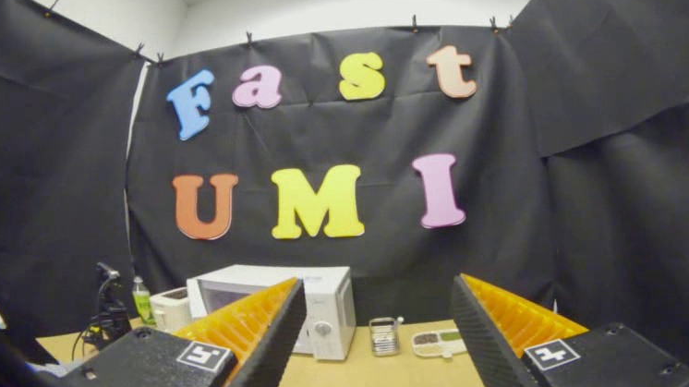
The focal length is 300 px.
Question: Estimate depth: the surface at 285,252. Report lengths in inches. Reply in plain English.
Answer: It's about 42.3 in away.

Question: Estimate depth: the food tray at pixel 439,343. Report lengths in inches. Reply in plain English.
Answer: It's about 27.2 in away.

Question: Estimate depth: the surface at 557,256. Report lengths in inches. Reply in plain English.
Answer: It's about 35.6 in away.

Question: Estimate depth: the surface at 571,143. Report lengths in inches. Reply in plain English.
Answer: It's about 30.7 in away.

Question: Estimate depth: the surface at 451,235. Report lengths in inches. Reply in plain English.
Answer: It's about 40.1 in away.

